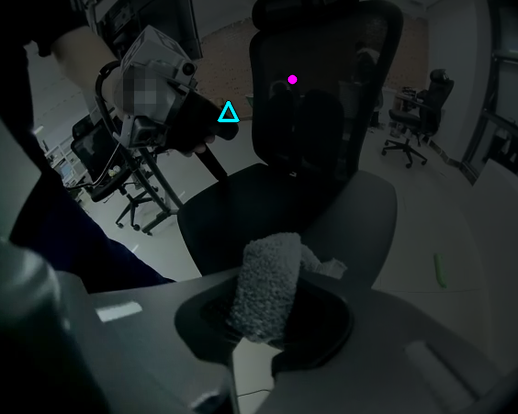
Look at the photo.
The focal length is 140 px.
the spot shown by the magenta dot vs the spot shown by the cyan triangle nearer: the spot shown by the magenta dot
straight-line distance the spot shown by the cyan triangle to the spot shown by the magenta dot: 152.3 inches
